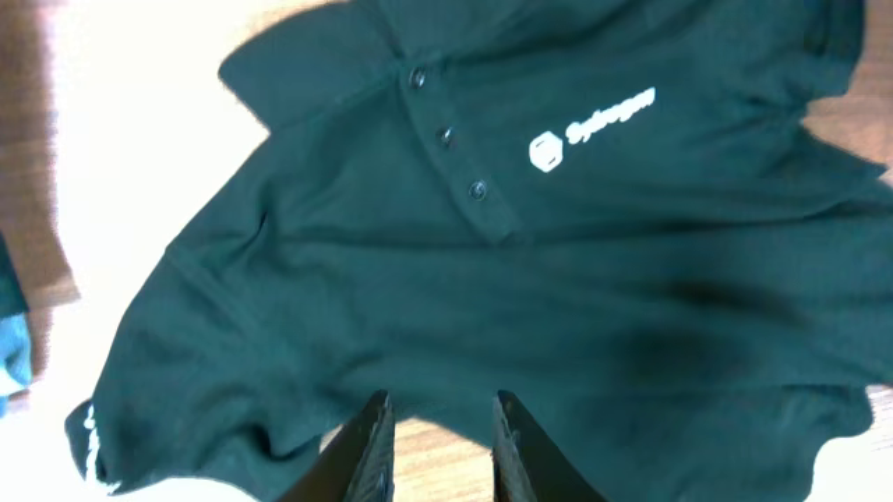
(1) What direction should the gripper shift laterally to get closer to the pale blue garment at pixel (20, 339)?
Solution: left
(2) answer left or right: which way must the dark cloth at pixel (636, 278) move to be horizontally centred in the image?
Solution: left
